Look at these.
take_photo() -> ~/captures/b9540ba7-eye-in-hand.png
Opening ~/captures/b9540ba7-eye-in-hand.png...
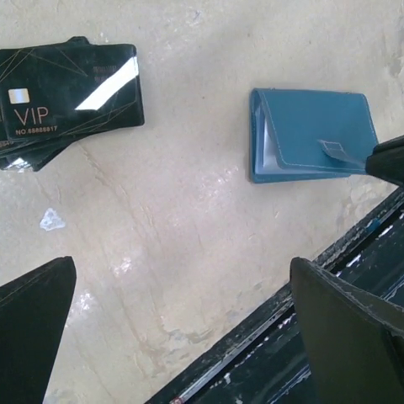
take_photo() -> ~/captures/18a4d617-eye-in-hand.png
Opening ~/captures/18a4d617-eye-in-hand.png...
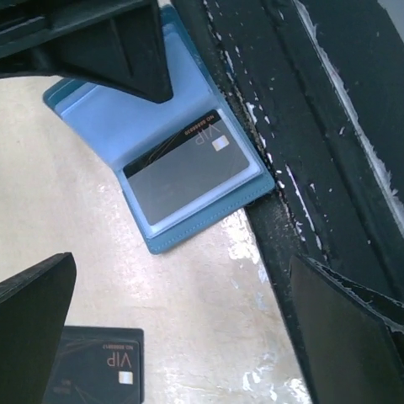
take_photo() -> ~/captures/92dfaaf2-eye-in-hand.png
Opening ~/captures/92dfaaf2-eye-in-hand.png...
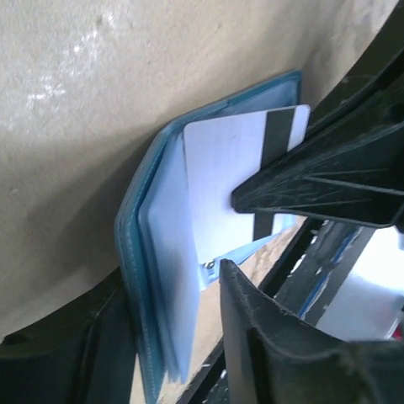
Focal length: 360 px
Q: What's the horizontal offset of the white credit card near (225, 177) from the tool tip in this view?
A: 0.8 inches right
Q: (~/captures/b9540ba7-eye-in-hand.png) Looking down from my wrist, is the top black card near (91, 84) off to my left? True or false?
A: true
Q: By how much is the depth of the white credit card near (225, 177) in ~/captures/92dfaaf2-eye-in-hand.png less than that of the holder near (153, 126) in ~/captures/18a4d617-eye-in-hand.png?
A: 3.9 inches
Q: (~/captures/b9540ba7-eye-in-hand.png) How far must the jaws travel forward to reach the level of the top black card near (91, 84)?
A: 5.3 inches
